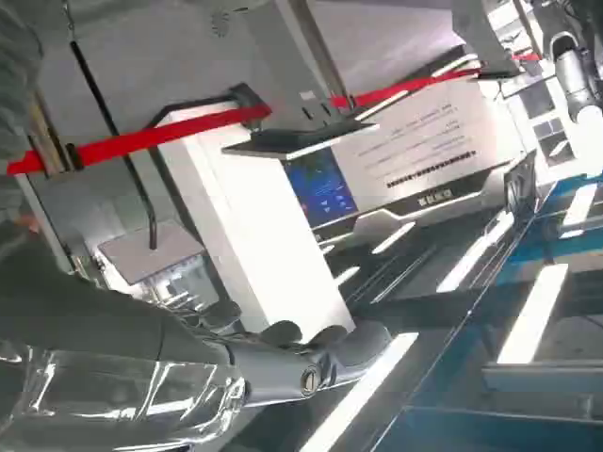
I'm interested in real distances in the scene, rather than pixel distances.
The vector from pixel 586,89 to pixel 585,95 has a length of 2cm.
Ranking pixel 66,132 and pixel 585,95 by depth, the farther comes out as pixel 66,132.
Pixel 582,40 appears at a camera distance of 169cm.
